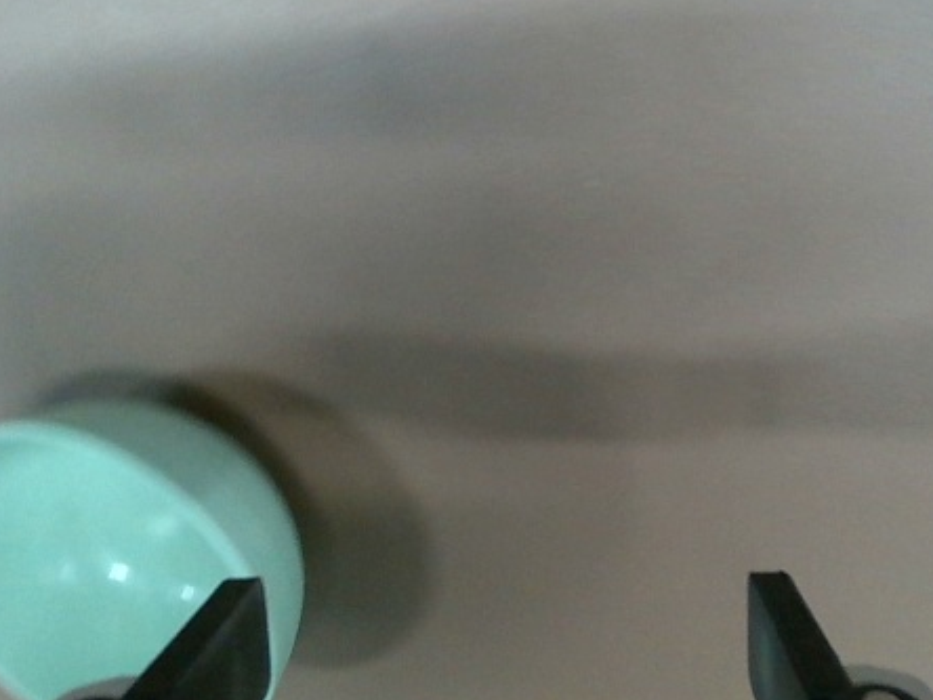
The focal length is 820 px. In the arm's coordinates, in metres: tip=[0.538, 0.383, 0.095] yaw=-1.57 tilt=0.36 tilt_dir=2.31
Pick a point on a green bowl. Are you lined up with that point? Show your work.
Green bowl: at (76, 568)
Spot straight below the gripper: (609, 376)
Offset right in the image: about -0.188 m
Offset up in the image: about -0.083 m
Image right, in the arm's axes = (cos(yaw), sin(yaw)) = (cos(-1.57), sin(-1.57)) = (0.001, -1.000)
Image up, in the arm's axes = (-sin(yaw), cos(yaw)) = (1.000, 0.001)
Move = offset right * image right + offset up * image up = -0.188 * (0.001, -1.000) + (-0.083) * (1.000, 0.001) = (-0.083, 0.188) m
Goal = tip + move = (0.538, 0.383) + (-0.083, 0.188) = (0.455, 0.571) m
Length of the move = sqrt((-0.083)^2 + 0.188^2) = 0.206 m
Lined up (within 0.02 m)? 0.206 >= 0.02, so no
